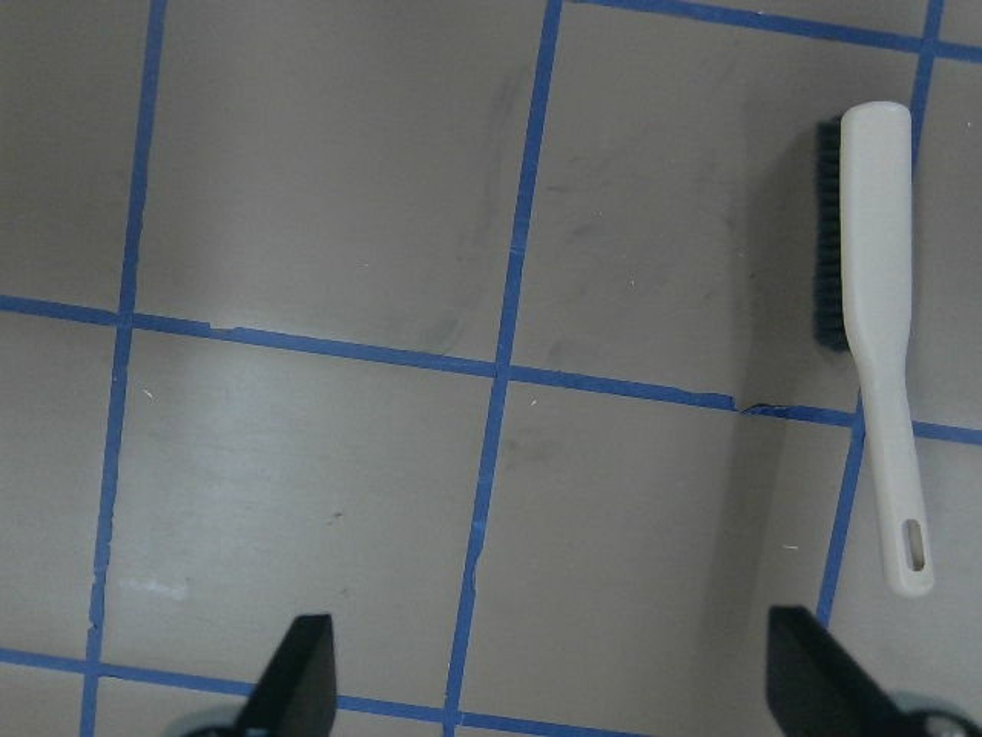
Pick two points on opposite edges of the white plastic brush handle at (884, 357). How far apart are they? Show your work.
Physical span ≈ 27.2 cm
Opposite edges: (871, 104), (896, 591)
Span in the image = sqrt((896 - 871)^2 + (591 - 104)^2) = 488 px
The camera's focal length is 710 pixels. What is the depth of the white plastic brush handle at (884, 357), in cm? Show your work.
Depth = focal length * physical span / span in the image = 710 * 27.2 / 488 = 39.6 cm
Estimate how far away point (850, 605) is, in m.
0.479
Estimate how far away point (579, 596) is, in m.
0.477
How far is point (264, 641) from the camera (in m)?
0.480
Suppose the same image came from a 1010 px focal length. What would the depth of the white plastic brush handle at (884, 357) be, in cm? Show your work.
Depth = focal length * physical span / span in the image = 1010 * 27.2 / 488 = 56.3 cm
